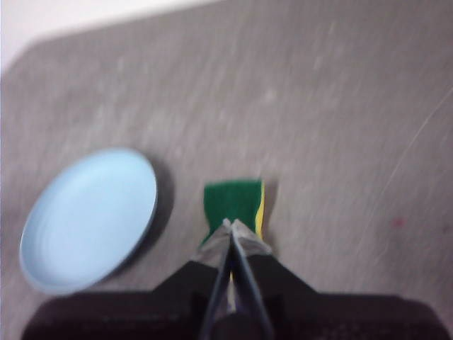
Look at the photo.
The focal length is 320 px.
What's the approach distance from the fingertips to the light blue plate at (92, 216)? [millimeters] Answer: 270 mm.
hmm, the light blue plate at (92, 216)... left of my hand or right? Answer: The answer is left.
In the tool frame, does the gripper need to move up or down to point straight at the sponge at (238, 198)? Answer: You'd move down.
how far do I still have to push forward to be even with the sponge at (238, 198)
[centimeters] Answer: Close to 18.5 cm.
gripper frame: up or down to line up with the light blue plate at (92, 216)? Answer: You'd move down.
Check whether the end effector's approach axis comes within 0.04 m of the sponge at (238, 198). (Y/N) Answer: N
